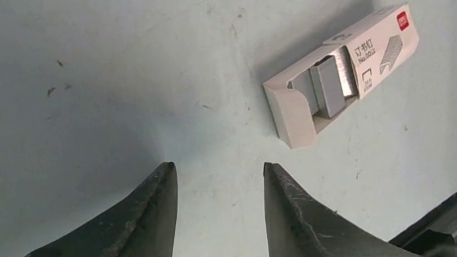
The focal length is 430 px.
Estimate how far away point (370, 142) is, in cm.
24.6
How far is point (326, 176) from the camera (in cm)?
22.2
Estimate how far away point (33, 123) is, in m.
0.122
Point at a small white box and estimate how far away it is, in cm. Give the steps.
Location: (371, 47)
Edge pixels: (324, 43), (361, 97)
Size in pixels = sqrt((361 - 324)^2 + (97 - 43)^2) = 65 px
True size: about 3.2 cm
Distance from the camera = focal length * true size / size in pixels = 430 * 3.2 / 65 = 21.2 cm
